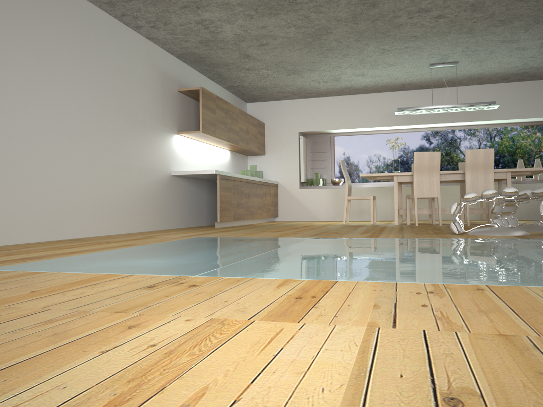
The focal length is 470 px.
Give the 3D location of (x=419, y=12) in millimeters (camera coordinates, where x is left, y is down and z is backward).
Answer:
(-1661, -1991, -5285)

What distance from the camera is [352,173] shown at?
9.52 meters

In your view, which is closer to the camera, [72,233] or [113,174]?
[72,233]

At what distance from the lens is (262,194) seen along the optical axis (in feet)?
27.7

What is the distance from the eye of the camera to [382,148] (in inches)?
369

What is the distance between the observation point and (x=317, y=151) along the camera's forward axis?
966cm

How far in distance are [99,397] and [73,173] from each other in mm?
4293

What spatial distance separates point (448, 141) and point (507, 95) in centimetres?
128

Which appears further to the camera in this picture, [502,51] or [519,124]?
[519,124]

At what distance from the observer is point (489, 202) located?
21.6 ft

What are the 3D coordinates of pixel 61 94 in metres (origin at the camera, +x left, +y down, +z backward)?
(2.00, -0.91, -4.47)

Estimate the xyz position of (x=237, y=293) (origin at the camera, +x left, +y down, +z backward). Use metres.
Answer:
(0.11, 0.34, -1.52)

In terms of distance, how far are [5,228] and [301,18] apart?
375 cm

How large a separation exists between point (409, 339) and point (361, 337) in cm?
10

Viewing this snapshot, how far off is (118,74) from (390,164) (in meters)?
5.75

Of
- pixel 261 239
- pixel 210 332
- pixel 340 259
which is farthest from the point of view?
pixel 261 239

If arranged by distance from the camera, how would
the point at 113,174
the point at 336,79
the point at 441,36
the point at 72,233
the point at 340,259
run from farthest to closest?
1. the point at 336,79
2. the point at 441,36
3. the point at 113,174
4. the point at 72,233
5. the point at 340,259

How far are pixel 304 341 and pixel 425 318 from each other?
357 mm

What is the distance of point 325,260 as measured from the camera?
2399mm

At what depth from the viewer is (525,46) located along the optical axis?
6.47m

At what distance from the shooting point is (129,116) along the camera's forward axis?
5571 mm

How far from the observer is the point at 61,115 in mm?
4467
